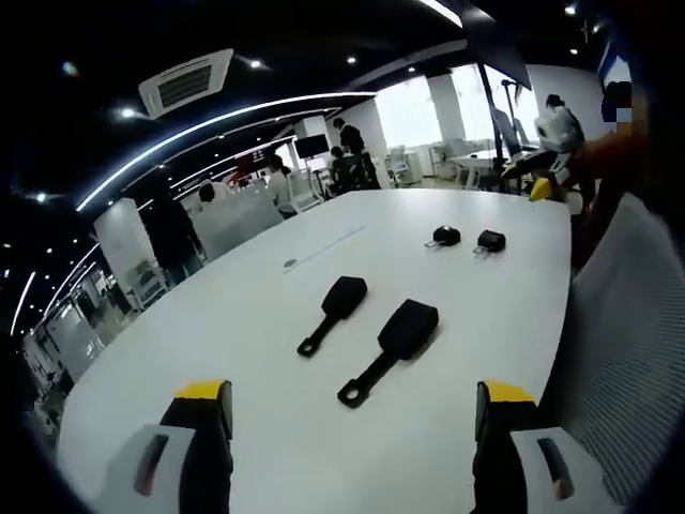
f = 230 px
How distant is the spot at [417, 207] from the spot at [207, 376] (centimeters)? 72.3 centimeters
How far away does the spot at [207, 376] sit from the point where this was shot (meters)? 0.305 meters
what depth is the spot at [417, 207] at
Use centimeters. 69.4 centimeters
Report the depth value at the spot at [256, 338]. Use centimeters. 36.1 centimeters
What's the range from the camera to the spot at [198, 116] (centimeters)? 264.2 centimeters
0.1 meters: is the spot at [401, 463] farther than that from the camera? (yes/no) yes
